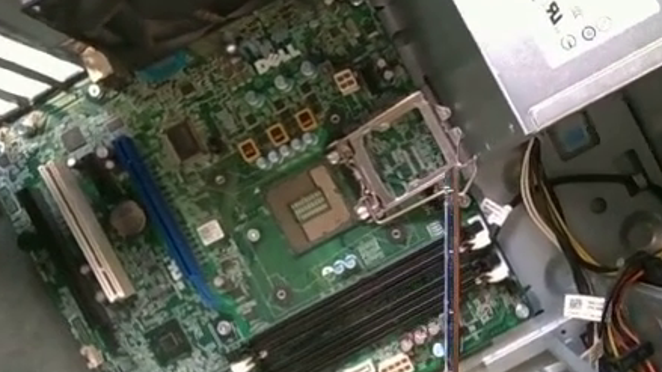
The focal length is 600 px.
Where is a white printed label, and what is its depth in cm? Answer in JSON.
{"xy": [578, 306], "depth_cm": 32.3}
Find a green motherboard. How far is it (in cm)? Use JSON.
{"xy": [255, 297], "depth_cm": 34.7}
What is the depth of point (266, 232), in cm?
34.6
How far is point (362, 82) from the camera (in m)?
0.342
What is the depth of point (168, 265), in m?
0.346
